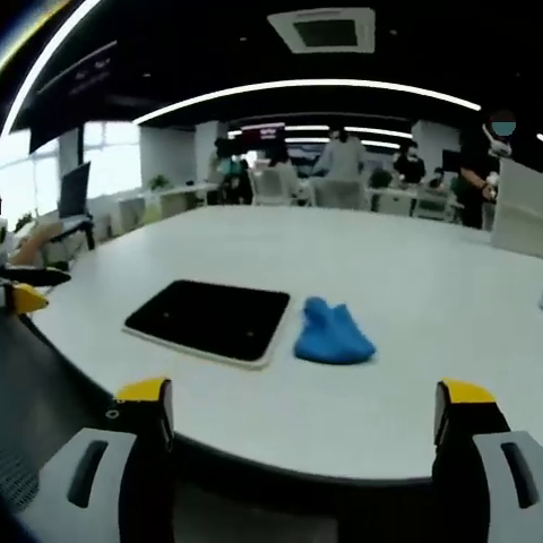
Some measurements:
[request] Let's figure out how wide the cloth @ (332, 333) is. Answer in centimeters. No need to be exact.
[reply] about 8 cm
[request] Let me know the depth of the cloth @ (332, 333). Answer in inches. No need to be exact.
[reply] about 11 in
